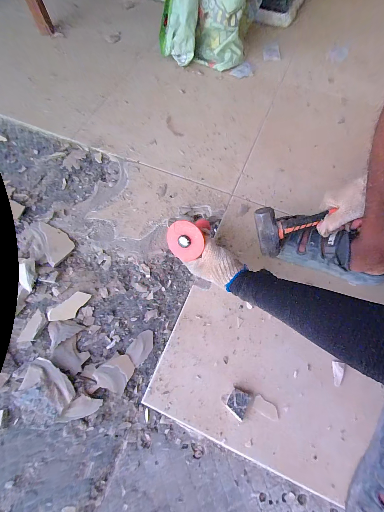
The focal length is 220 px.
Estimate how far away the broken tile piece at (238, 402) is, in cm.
40.4
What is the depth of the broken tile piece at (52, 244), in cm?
52.8
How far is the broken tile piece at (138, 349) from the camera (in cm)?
45.2
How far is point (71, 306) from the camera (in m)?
0.468
